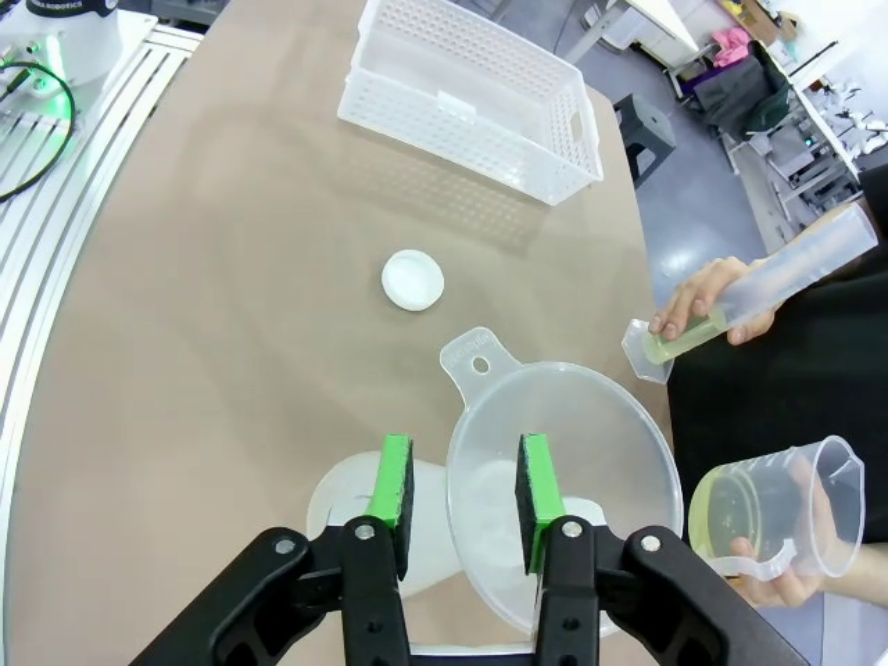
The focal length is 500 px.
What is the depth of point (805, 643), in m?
2.044
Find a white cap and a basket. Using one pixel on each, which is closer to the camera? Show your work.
White cap: at (411, 274), depth ~ 42.6 cm
Basket: at (441, 79), depth ~ 56.6 cm
Comparison: 42.6 < 56.6
Closer to the camera: white cap
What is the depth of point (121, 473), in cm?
26.6
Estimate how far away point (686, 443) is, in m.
0.529
